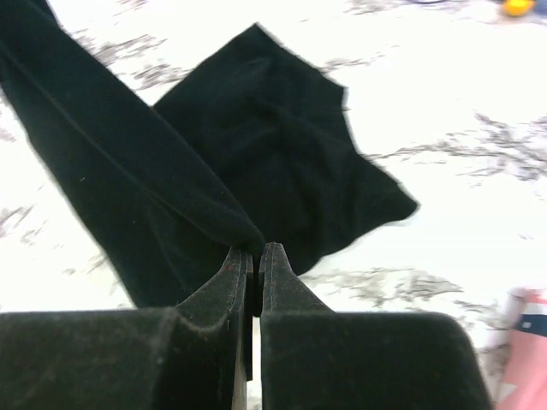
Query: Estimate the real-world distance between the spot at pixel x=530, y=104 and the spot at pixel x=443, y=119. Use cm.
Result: 7
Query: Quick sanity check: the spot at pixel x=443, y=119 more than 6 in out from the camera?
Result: yes
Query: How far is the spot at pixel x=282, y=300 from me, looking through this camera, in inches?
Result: 3
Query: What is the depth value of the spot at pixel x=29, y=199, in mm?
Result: 341
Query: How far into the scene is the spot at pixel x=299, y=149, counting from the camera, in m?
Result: 0.29
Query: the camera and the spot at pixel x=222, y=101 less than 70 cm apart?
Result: yes
